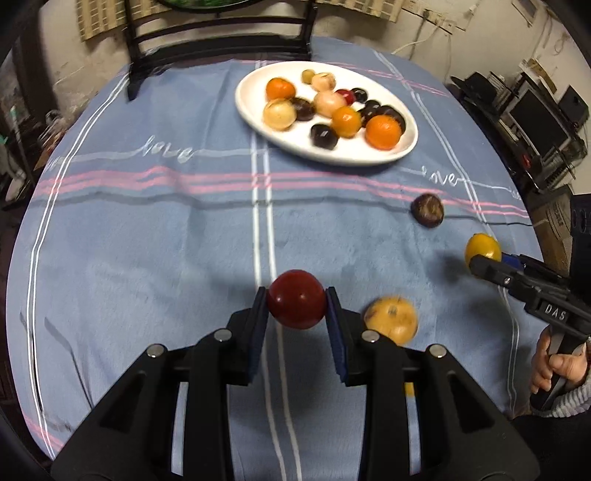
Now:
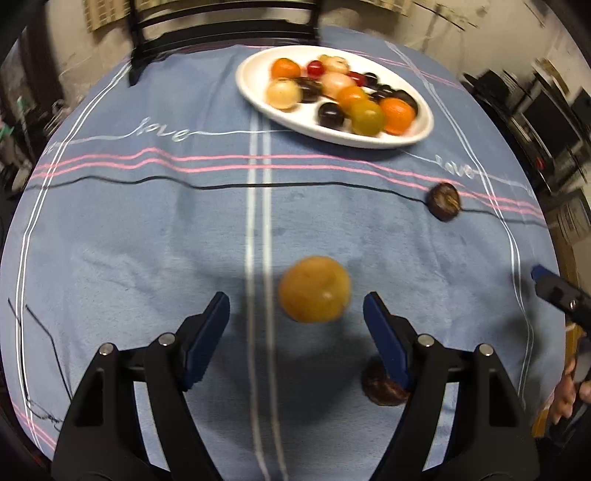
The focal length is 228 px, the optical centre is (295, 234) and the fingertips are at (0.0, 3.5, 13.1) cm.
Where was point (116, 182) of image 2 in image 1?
[126, 198]
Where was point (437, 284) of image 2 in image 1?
[423, 285]
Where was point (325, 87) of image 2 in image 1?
[318, 104]
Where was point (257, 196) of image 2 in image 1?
[260, 212]
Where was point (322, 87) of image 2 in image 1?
[314, 105]
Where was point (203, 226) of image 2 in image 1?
[214, 241]
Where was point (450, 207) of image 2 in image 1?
[434, 215]
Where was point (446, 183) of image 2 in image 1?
[429, 193]
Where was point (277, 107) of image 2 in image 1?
[274, 128]
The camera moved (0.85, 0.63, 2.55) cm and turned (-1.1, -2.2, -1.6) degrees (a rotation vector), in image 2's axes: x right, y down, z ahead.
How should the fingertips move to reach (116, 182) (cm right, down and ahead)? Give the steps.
Match in image 1: (126, 198)
Lens distortion: too large to triangulate
Depth ≈ 16.9 cm
Right of the camera ≈ -17.6 cm
Down from the camera ≈ -5.2 cm
From the fingertips = (right, down, depth) - fingertips = (-17.6, -5.2, 16.9) - (0.0, 3.5, 13.1) = (-17.6, -8.7, 3.8) cm
If I closed now, would that point be between the fingertips? no
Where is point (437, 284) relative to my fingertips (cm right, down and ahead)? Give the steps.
Match in image 1: (423, 285)
Lens distortion: too large to triangulate
Depth ≈ 17.0 cm
Right of the camera ≈ 12.7 cm
Down from the camera ≈ 4.4 cm
From the fingertips = (right, down, depth) - fingertips = (12.7, 4.4, 17.0) - (0.0, 3.5, 13.1) = (12.7, 0.9, 3.9) cm
If I closed now, would that point be between the fingertips? no
